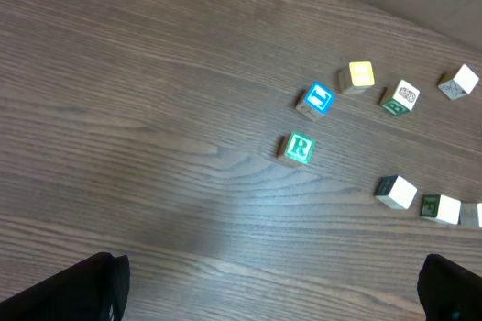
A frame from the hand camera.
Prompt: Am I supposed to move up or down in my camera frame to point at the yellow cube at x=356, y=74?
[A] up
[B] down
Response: A

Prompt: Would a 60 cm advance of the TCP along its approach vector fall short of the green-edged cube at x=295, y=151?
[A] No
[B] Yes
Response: A

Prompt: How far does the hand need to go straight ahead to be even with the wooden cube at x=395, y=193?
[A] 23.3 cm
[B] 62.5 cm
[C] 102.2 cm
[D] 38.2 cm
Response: A

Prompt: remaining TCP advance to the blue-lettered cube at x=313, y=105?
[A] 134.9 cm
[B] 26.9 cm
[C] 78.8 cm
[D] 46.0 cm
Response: B

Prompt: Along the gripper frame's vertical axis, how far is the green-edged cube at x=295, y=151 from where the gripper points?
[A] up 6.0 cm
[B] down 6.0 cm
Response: B

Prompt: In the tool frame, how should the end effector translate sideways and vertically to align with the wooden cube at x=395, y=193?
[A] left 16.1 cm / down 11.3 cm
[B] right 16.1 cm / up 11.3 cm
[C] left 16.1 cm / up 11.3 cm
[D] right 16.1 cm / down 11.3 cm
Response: D

